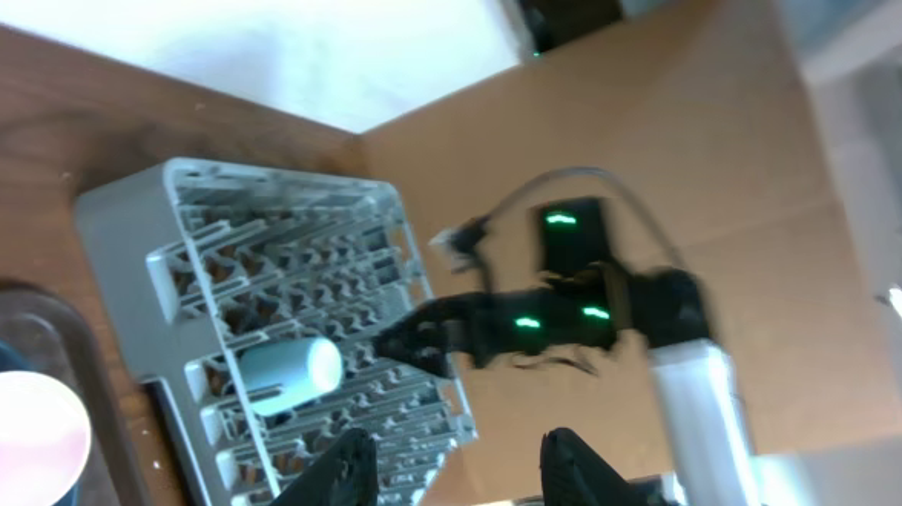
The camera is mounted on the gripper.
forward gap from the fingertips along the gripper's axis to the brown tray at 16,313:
23.4 cm
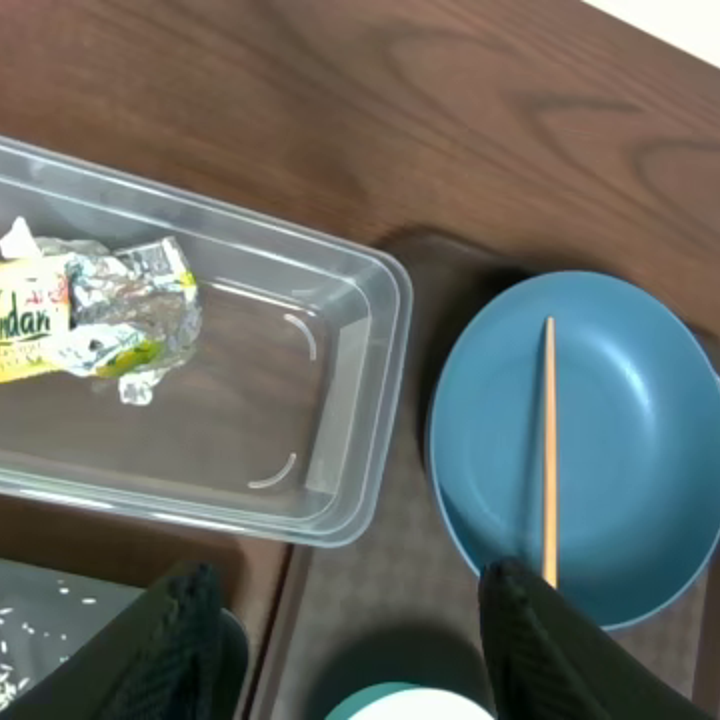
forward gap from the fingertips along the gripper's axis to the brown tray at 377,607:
19.9 cm
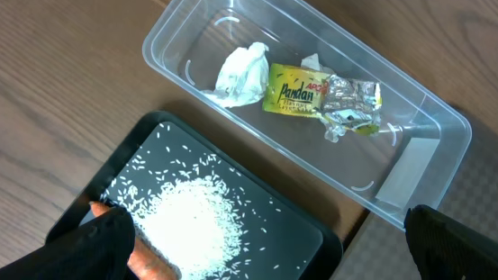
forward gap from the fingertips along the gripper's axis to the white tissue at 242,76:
24.2 cm
